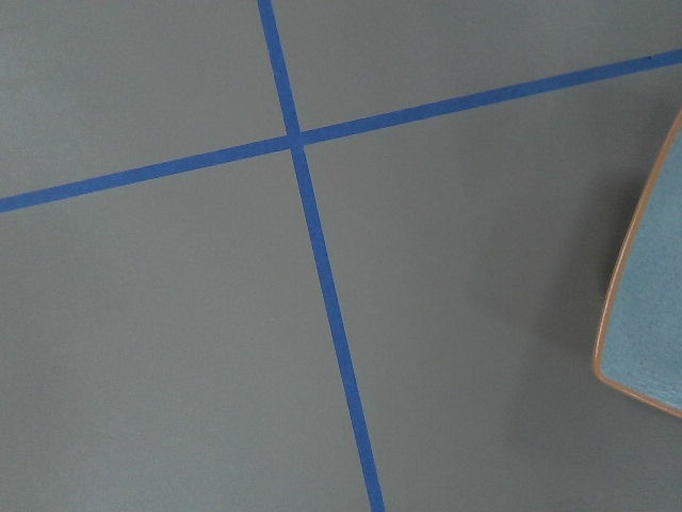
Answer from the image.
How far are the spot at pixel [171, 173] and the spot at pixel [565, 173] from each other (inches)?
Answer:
About 11 in apart.
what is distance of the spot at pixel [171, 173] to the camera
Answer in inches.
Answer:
Approximately 14 in.
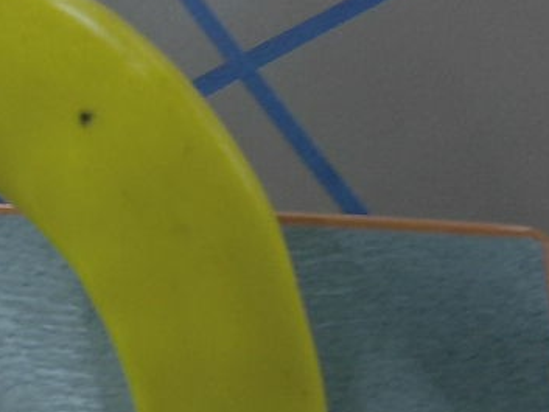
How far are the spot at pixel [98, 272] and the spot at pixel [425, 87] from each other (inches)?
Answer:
About 10 in apart.
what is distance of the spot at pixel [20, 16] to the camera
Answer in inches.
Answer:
Approximately 5 in.
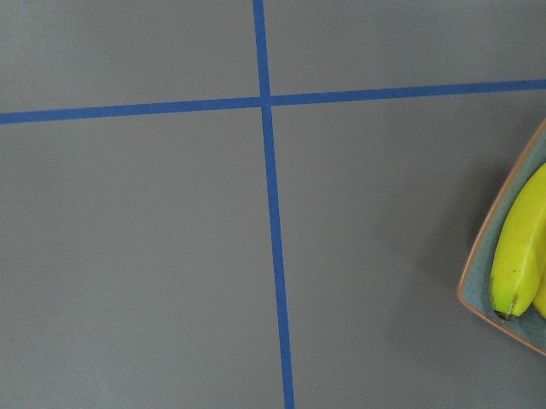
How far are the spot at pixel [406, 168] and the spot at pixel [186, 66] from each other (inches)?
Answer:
About 9 in apart.
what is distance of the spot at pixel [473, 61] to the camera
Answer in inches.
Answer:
Approximately 16 in.
